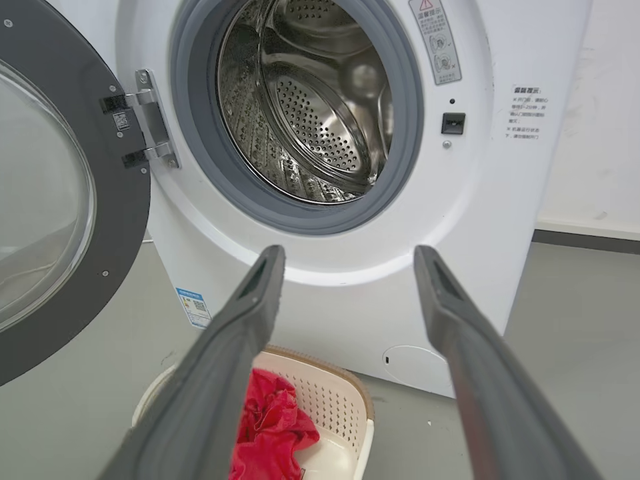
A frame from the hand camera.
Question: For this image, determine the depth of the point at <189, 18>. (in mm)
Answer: I'd estimate 397 mm.

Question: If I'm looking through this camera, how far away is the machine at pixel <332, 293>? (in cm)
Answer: 52.1 cm or so.

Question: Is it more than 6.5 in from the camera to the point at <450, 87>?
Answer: Yes

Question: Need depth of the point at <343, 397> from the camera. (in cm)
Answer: I'd say 49.7 cm.

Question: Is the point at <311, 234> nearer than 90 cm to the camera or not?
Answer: Yes

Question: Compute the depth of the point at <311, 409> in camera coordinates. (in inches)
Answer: That's 21.7 in.

